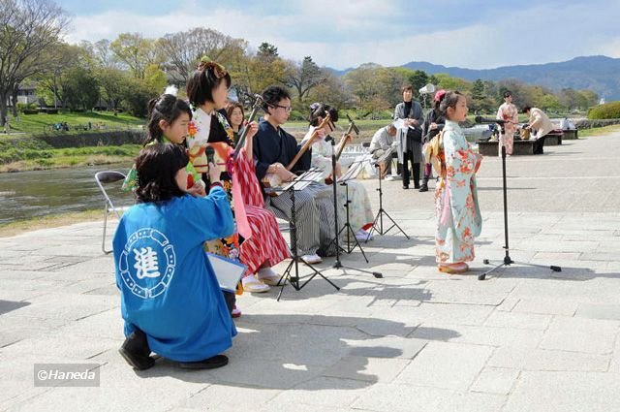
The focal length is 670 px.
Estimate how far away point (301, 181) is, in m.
5.711
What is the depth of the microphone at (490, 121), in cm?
584.2
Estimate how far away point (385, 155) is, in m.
8.109
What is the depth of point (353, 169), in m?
7.066
